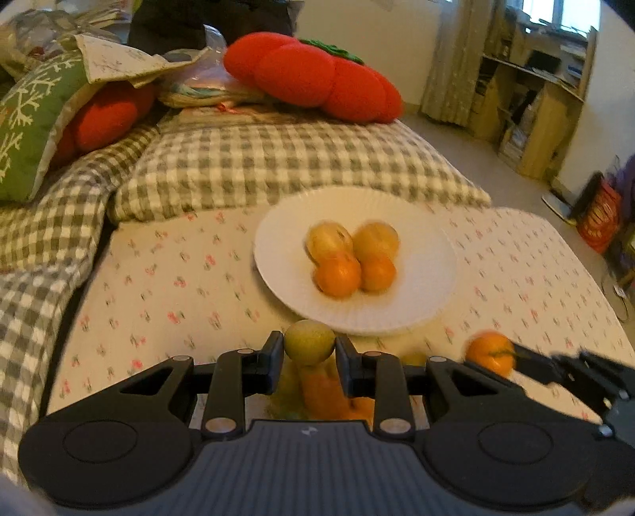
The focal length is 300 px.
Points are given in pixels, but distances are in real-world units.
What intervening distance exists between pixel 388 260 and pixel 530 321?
21.2 cm

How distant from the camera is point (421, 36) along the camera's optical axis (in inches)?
63.40

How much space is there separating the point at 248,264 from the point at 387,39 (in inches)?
90.03

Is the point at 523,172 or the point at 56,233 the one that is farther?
the point at 523,172

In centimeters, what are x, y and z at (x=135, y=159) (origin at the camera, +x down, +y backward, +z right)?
(-20.2, -44.0, -31.2)

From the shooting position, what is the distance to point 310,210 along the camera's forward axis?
341 mm

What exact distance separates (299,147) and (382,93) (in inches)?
8.08

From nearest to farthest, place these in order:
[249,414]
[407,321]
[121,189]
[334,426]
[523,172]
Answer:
1. [334,426]
2. [249,414]
3. [407,321]
4. [121,189]
5. [523,172]

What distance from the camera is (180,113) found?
17.80 inches

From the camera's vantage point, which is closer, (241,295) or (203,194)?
(241,295)

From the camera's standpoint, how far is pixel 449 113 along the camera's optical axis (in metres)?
1.862

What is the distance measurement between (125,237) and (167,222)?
63mm

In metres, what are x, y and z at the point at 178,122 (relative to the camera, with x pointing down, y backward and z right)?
(-0.258, -0.429, -0.224)

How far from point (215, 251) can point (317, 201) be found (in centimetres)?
13.4

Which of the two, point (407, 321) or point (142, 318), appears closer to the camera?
point (407, 321)

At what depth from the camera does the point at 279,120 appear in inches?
18.07

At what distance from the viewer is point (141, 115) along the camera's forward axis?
1.510ft

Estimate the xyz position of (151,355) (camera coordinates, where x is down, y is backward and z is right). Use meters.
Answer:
(0.078, -0.238, -0.145)

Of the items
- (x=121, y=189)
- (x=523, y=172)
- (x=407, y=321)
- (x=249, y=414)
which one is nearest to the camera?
(x=249, y=414)

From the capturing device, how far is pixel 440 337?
26.7 cm

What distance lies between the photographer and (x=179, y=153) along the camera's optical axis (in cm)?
36.6

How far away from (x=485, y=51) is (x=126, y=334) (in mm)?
2691

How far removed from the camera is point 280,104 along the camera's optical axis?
20.15 inches
